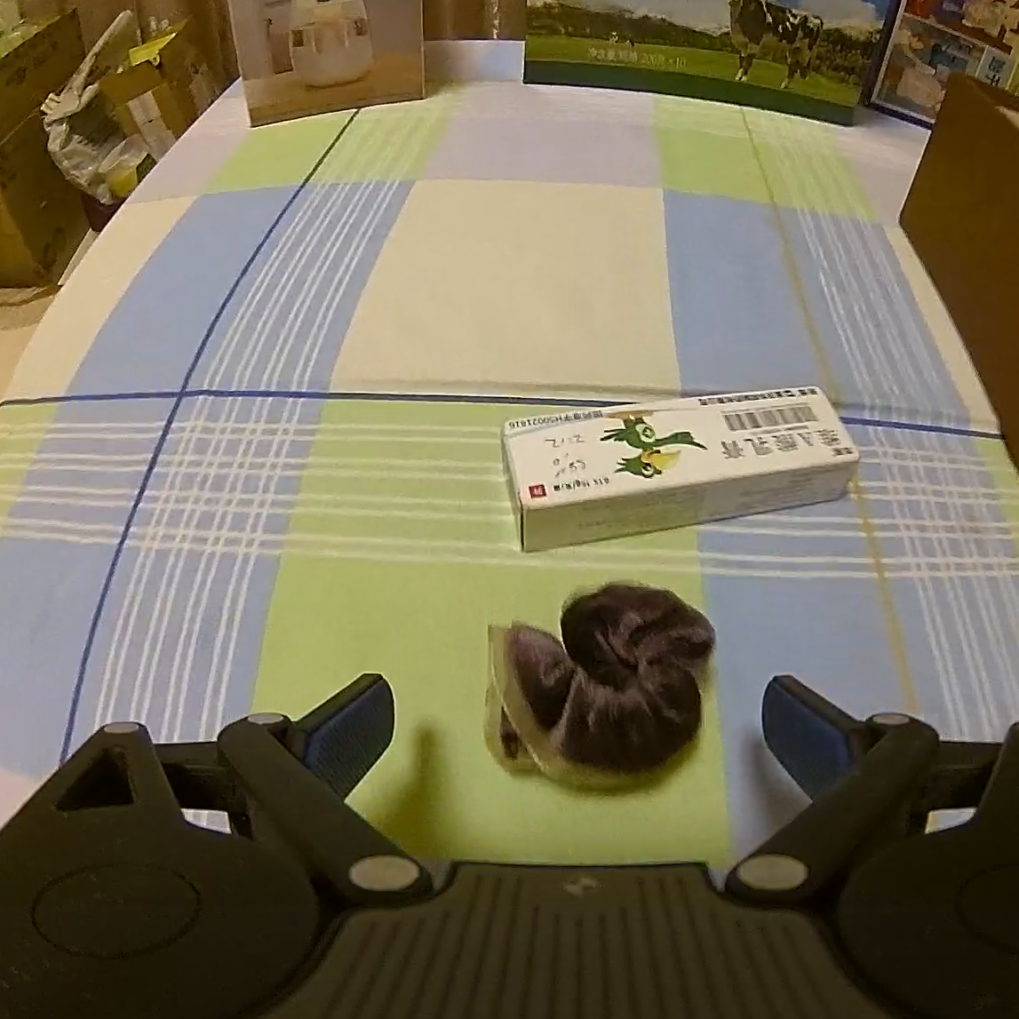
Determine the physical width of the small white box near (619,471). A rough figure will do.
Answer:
About 0.04 m, judging by the image.
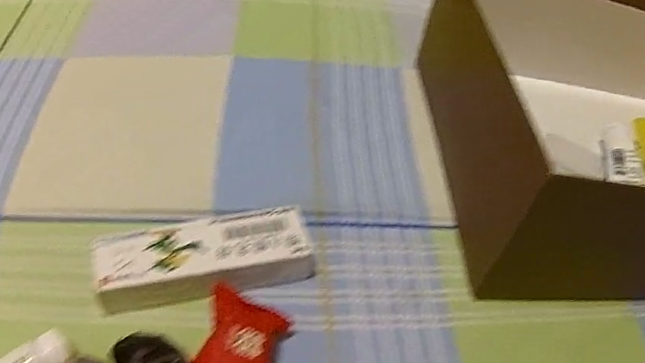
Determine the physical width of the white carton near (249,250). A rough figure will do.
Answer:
About 0.04 m, judging by the image.
